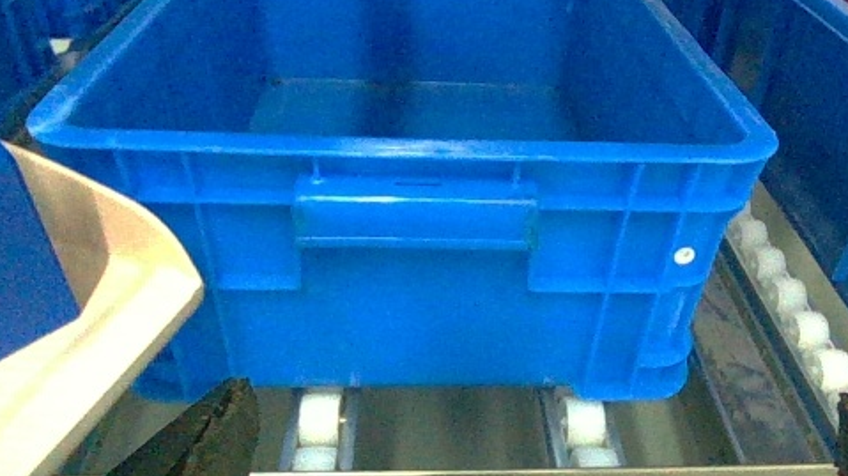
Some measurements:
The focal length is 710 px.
Compute the distance between the fingertips and the large blue crate. In centimetres, please. The fingertips are 19.7 centimetres from the large blue crate.
Say whether the arm needs to shift left or right to align with the tray. I'm going with left.
What's the depth of the tray in this frame in centimetres? 27.3 centimetres, roughly.
